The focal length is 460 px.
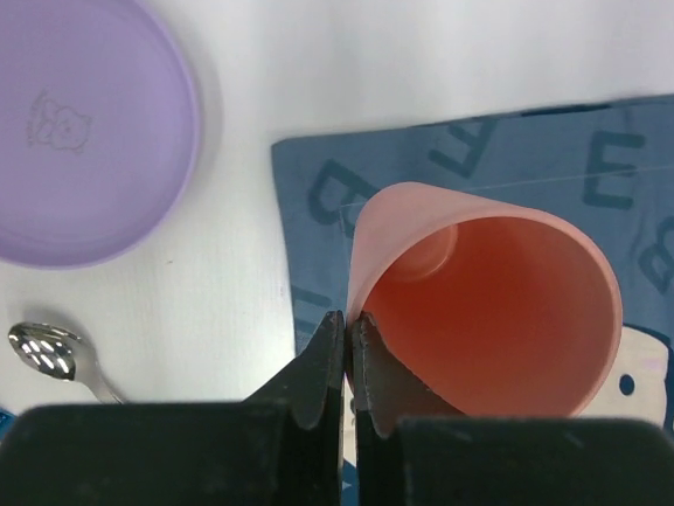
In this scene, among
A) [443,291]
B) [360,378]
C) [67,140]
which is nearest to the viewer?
[360,378]

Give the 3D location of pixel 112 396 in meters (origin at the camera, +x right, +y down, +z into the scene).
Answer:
(-0.174, 0.112, 0.353)

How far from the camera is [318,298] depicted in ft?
1.162

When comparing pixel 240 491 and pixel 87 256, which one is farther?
pixel 87 256

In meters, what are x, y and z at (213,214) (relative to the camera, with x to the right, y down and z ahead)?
(-0.092, -0.028, 0.341)

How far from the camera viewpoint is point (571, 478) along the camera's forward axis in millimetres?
30

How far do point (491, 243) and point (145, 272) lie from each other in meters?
0.256

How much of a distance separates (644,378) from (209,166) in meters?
0.398

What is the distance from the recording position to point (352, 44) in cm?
33.0

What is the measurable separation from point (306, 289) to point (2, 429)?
0.846 feet

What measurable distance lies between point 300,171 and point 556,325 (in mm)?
225

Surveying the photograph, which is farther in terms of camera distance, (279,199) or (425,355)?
(279,199)

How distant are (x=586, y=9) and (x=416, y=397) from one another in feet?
1.219

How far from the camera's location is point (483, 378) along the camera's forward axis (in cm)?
17.2

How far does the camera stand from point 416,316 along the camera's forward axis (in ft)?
0.708

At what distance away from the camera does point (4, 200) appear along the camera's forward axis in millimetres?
330

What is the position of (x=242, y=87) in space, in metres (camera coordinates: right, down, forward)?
(-0.067, -0.118, 0.329)

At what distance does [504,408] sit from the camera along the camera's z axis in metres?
0.157

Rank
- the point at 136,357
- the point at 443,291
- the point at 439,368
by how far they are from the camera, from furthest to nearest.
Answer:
the point at 136,357, the point at 443,291, the point at 439,368

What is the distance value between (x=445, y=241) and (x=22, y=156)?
0.982 ft

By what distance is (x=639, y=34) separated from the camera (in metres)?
0.341

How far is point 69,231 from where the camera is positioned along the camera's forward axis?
1.100ft

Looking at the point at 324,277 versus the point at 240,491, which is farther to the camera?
the point at 324,277
